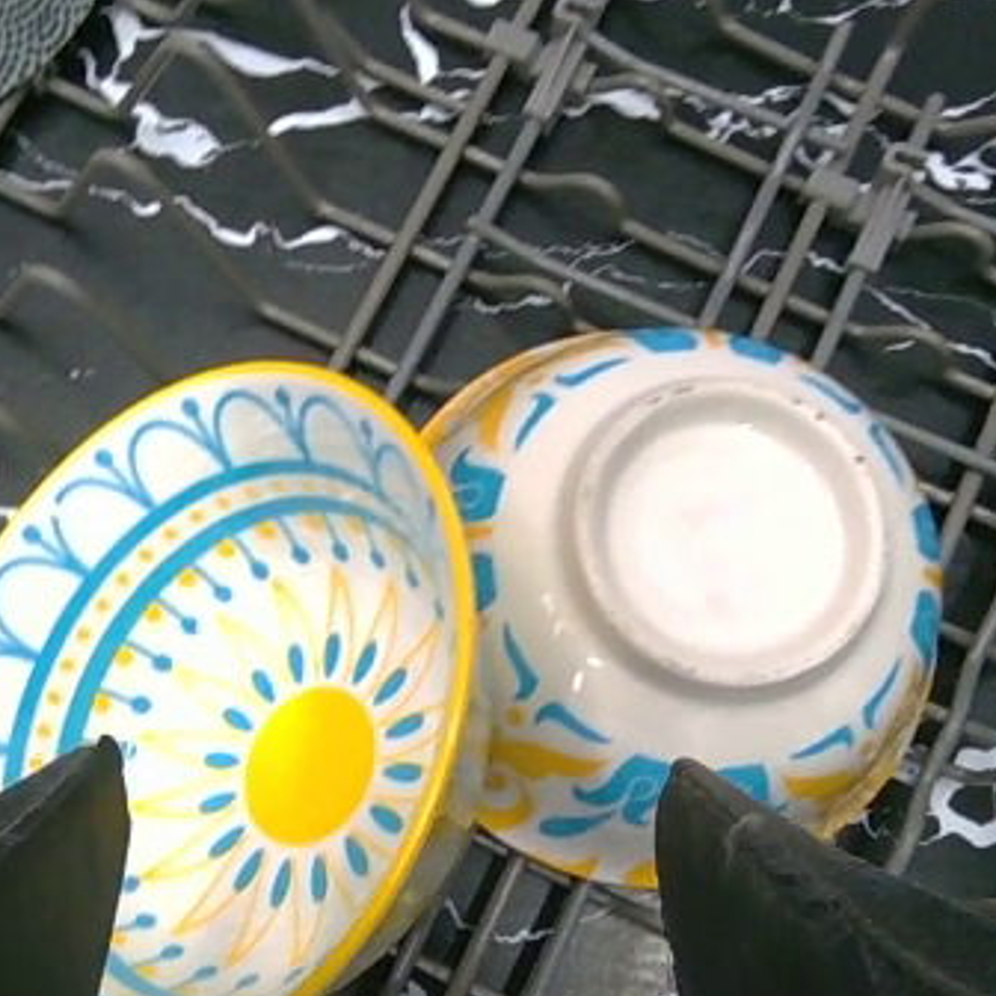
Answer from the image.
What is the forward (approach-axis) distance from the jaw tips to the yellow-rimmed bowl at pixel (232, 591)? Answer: 3.0 inches
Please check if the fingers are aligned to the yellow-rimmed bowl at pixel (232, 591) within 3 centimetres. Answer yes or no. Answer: No
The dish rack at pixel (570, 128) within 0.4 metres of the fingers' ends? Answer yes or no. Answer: Yes
